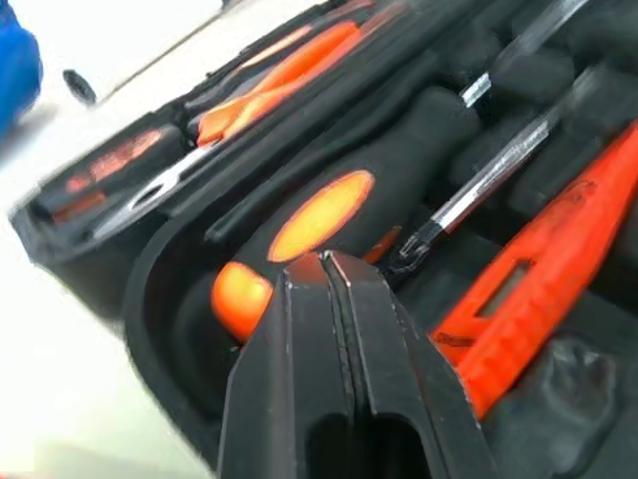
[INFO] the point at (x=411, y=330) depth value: 7 cm
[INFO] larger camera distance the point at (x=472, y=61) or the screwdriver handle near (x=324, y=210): the point at (x=472, y=61)
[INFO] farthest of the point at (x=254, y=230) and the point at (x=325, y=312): the point at (x=254, y=230)
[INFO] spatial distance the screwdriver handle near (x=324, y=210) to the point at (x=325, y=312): 5 cm
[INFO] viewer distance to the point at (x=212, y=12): 29 cm
